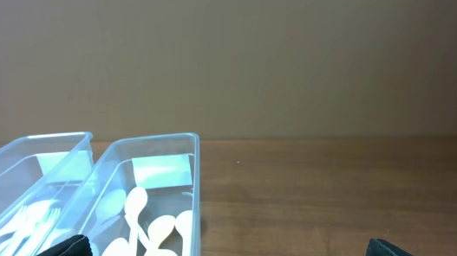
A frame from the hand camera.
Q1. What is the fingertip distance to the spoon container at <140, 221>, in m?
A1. 0.323

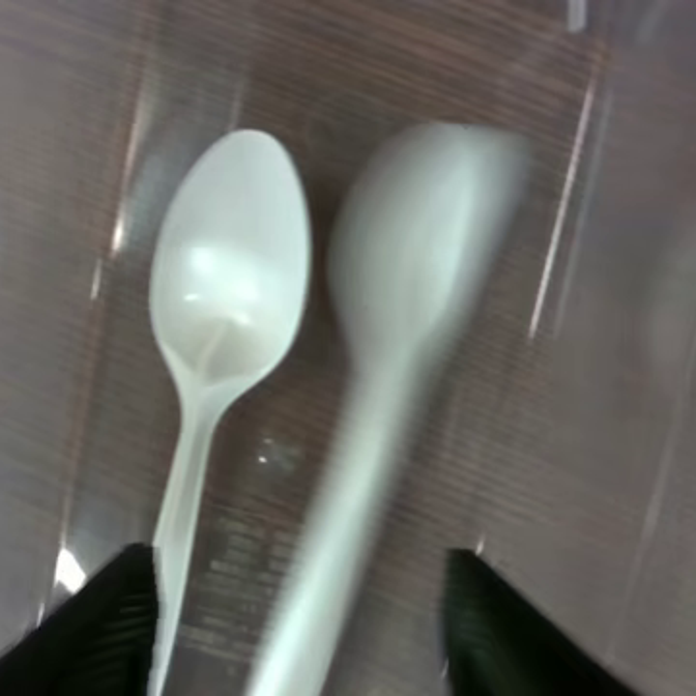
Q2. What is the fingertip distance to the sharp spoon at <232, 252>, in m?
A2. 0.066

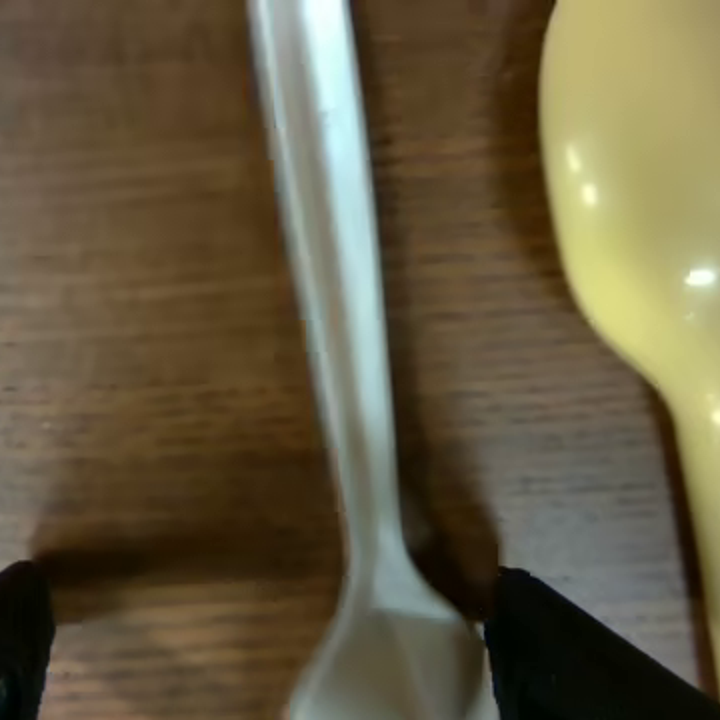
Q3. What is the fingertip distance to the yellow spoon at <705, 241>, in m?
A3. 0.073

